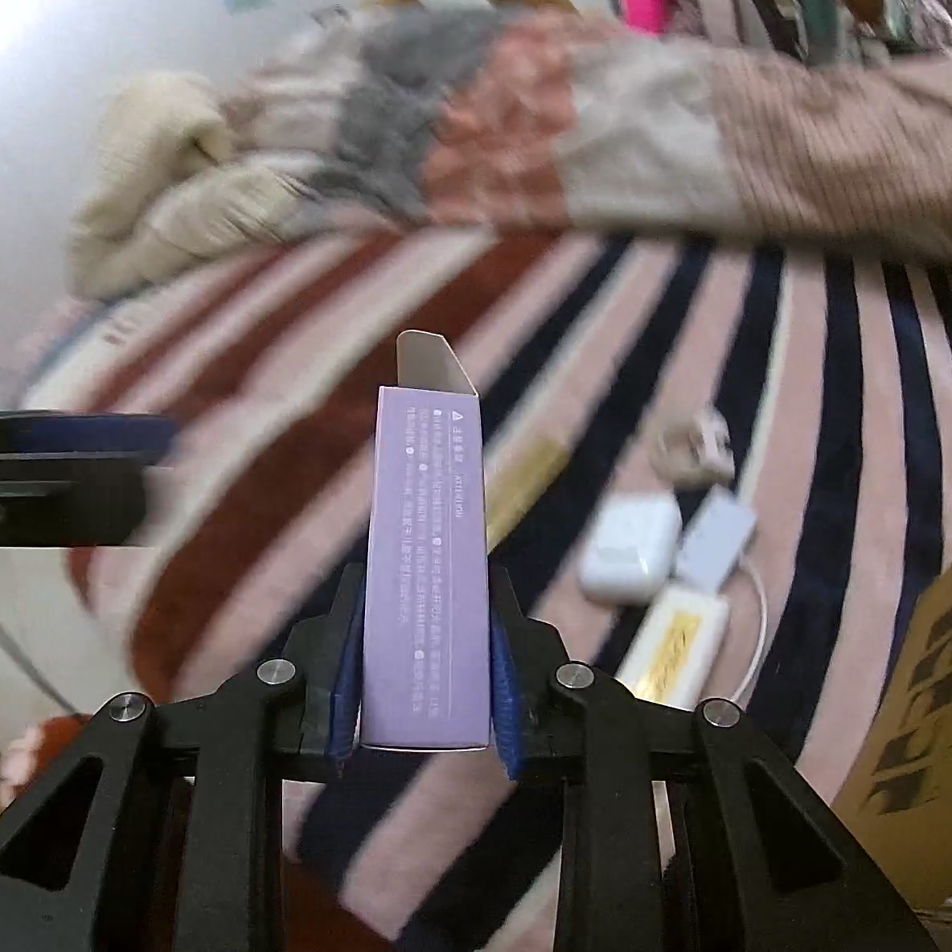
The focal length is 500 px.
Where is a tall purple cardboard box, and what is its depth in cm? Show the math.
Location: (427, 575)
Opposite edges: (368, 539), (485, 544)
Apparent size = √((485 - 368)² + (544 - 539)²) = 117 px
Real size ≈ 2.5 cm
Distance = focal length · real size / apparent size = 500 · 2.5 / 117 = 10.7 cm
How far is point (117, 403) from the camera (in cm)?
43.3
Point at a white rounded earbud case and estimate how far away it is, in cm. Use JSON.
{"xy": [632, 547], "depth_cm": 19.4}
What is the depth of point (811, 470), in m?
0.204
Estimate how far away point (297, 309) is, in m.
0.441
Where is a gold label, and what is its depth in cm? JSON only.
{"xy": [672, 647], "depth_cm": 16.4}
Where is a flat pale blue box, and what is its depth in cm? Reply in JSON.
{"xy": [718, 535], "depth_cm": 19.3}
